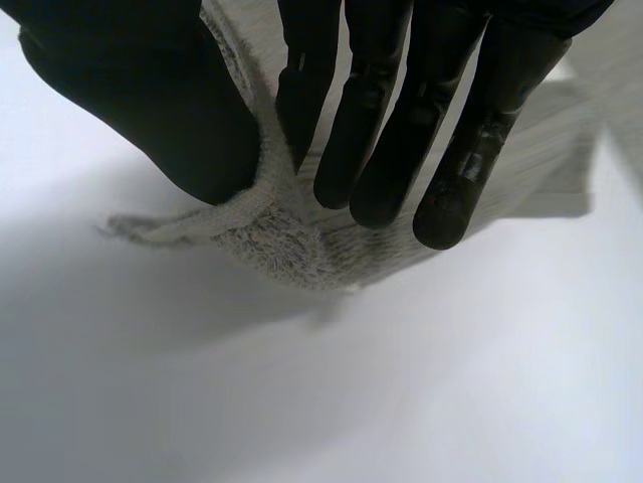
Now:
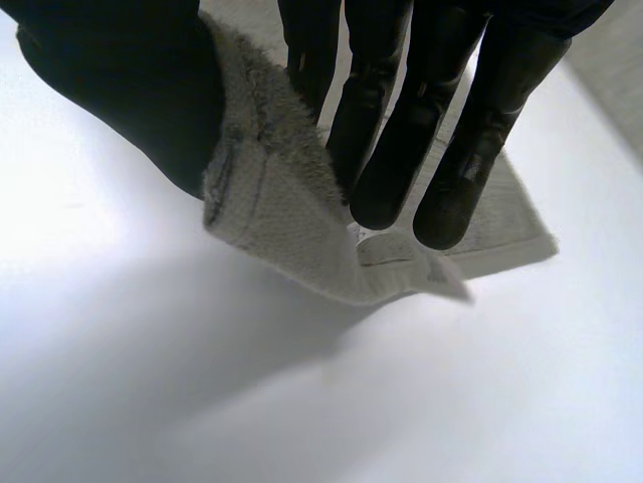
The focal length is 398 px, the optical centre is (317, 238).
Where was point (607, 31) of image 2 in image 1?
[606, 15]
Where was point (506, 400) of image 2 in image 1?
[476, 442]
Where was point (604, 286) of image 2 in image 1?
[587, 302]
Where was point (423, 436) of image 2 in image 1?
out of view
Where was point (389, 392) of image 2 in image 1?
[330, 436]
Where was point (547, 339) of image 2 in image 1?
[525, 365]
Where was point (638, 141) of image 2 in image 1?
[627, 142]
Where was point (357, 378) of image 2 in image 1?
[289, 418]
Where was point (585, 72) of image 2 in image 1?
[577, 61]
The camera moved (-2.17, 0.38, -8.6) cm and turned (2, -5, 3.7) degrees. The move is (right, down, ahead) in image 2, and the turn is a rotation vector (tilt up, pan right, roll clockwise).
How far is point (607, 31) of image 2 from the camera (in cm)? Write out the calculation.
Match in image 1: (606, 15)
Lens distortion: small
Corrected for the turn = (606, 15) rotated by (-2, 5, -3.7) degrees = (640, -2)
Parallax in x = 640 − 607 = 33 px
Pixels from centre = 640 − 317 = 323 px
Depth = (focal length × move right − pixels from centre × move ahead) / parallax = (398 × (-2.17) − 323 × (-8.6)) / 33 = (-863.66 − (-2777.8)) / 33 = 1914.14 / 33 = 58.0 cm
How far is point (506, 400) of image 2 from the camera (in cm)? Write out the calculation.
Match in image 1: (476, 442)
Lens distortion: small
Corrected for the turn = (476, 442) rotated by (-2, 5, -3.7) degrees = (536, 456)
Parallax in y = 456 − 400 = 56 px
Pixels from centre = 456 − 238 = 218 px
Depth = (focal length × move down − pixels from centre × move ahead) / parallax = (398 × 0.38 − 218 × (-8.6)) / 56 = (151.24 − (-1874.8)) / 56 = 2026.04 / 56 = 36.2 cm
